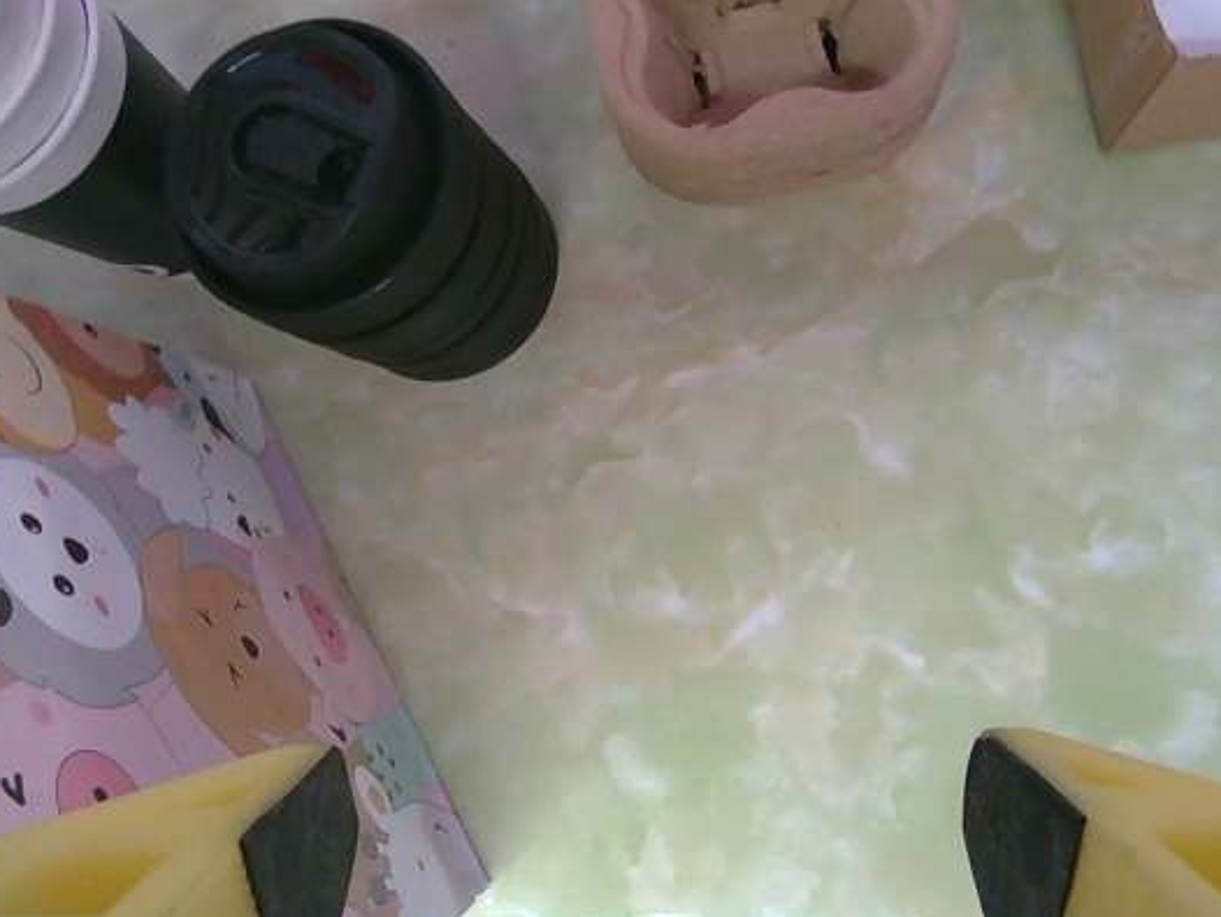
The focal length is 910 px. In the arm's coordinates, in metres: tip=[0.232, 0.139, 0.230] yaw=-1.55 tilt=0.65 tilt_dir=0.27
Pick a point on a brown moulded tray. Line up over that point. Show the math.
Brown moulded tray: at (771, 31)
Where the gripper would land: (778, 656)
Gap right in the picture ≈ 0.010 m
Gap up in the picture ≈ 0.208 m
Picture right, in the arm's axes = (cos(yaw), sin(yaw)) = (cos(-1.55), sin(-1.55)) = (0.021, -1.000)
Picture up, in the arm's axes = (-sin(yaw), cos(yaw)) = (1.000, 0.021)
Move = gap right × picture right + gap up × picture up = 0.010 × (0.021, -1.000) + 0.208 × (1.000, 0.021) = (0.208, -0.006) m
New position = tip + move = (0.232, 0.139) + (0.208, -0.006) = (0.440, 0.133) m
Length of the move = √(0.208² + (-0.006)²) = 0.208 m
Lined up before moving (within 0.02 m)? 0.208 ≥ 0.02, so no
